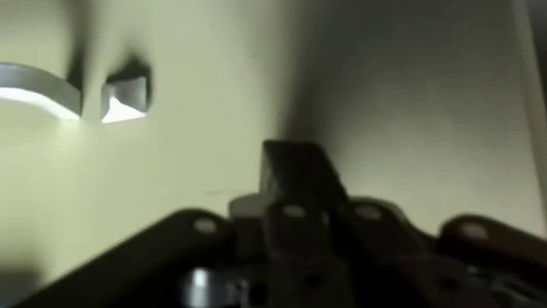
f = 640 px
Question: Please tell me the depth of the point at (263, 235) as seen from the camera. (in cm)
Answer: Roughly 12.7 cm from the viewpoint.

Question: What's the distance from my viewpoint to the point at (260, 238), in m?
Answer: About 0.128 m.

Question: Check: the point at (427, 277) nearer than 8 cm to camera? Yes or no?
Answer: No.

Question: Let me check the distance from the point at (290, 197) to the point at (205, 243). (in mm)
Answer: Best guess: 29 mm.

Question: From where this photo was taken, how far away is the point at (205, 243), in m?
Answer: Approximately 0.120 m.

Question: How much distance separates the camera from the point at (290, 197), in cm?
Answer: It's 14.3 cm away.

